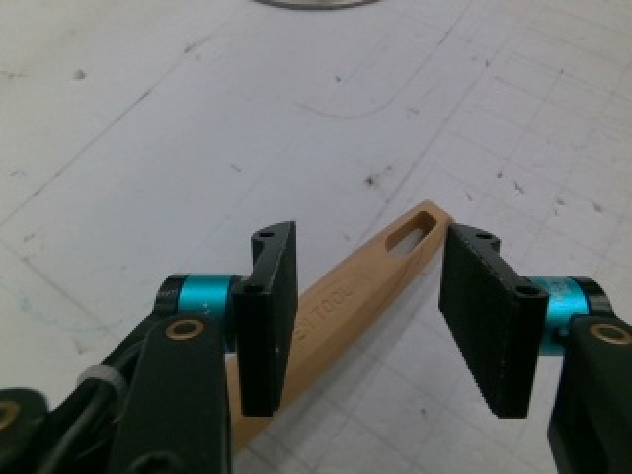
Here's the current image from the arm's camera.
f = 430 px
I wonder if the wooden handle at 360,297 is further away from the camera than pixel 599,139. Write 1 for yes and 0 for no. 0
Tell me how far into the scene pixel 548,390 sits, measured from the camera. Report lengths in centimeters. 12.6 centimeters
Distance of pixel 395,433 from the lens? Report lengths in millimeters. 133 millimeters
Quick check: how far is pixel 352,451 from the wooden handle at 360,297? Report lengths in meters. 0.048 meters
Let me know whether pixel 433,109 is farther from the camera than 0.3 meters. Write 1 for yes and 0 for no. 0
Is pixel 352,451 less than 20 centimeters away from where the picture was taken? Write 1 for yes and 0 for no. 1
